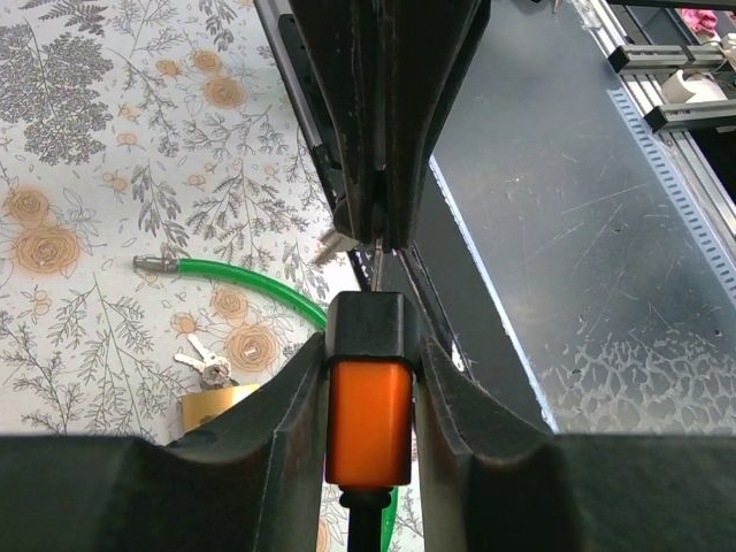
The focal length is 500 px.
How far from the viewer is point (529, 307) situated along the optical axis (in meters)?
0.500

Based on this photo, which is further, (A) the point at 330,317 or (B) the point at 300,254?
(B) the point at 300,254

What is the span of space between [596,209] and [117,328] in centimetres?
52.5

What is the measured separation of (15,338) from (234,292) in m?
0.154

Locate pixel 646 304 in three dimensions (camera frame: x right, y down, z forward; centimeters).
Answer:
(31.9, 3.2, 55.3)

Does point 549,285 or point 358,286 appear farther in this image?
point 549,285

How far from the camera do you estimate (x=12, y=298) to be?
1.183 feet

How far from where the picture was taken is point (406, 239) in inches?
5.75

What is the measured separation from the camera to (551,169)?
59.4 centimetres

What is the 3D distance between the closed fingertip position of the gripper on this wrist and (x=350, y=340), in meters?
0.042

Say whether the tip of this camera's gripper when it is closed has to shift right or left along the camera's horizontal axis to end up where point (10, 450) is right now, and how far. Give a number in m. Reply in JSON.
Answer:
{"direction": "left", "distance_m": 0.026}

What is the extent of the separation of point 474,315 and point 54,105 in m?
0.417

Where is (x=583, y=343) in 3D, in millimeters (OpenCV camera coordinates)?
(223, 70, 502)

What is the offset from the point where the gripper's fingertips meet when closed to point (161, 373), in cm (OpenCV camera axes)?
(-15.6, 5.2, 22.2)

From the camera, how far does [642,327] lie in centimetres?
53.7

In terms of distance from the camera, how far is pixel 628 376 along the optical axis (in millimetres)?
503

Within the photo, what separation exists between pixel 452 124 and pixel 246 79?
0.758 feet

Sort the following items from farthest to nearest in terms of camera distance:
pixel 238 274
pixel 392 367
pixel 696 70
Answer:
1. pixel 696 70
2. pixel 238 274
3. pixel 392 367

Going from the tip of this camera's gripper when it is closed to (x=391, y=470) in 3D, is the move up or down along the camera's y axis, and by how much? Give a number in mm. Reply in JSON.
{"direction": "down", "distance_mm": 19}

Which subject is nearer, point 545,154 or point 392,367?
point 392,367

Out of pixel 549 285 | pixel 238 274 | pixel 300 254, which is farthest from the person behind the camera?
pixel 549 285

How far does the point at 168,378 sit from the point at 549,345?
0.350 meters

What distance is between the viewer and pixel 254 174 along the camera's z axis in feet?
1.522

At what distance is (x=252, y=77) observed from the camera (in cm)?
50.9

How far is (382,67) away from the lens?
0.111 metres

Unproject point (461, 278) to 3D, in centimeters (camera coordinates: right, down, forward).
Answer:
(9.3, 0.3, 48.6)

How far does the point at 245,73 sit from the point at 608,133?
475mm
